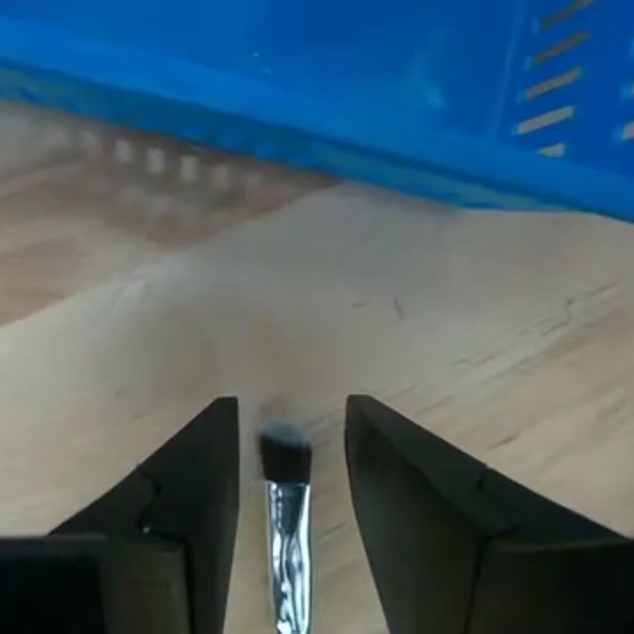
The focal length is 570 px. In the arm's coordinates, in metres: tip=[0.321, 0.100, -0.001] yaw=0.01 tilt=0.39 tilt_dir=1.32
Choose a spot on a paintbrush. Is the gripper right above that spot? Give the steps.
Paintbrush: at (284, 502)
Spot straight below the gripper: (292, 415)
Error right in the image ≈ -0.002 m
Error up in the image ≈ -0.018 m
Image right, in the arm's axes = (cos(yaw), sin(yaw)) = (cos(0.01), sin(0.01)) = (1.000, 0.010)
Image up, in the arm's axes = (-sin(yaw), cos(yaw)) = (-0.010, 1.000)
Move = error right × image right + error up × image up = -0.002 × (1.000, 0.010) + (-0.018) × (-0.010, 1.000) = (-0.002, -0.018) m
Goal = tip + move = (0.321, 0.100) + (-0.002, -0.018) = (0.319, 0.082) m
Distance to move = √((-0.002)² + (-0.018)²) = 0.018 m
Lined up (within 0.02 m)? 0.018 < 0.02, so yes
